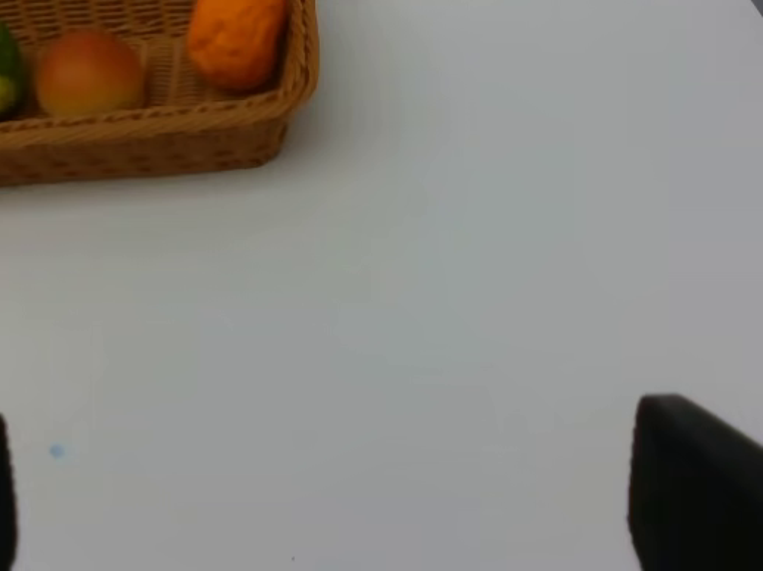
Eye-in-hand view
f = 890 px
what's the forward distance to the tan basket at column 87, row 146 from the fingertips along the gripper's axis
15.4 inches

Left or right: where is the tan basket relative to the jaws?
left

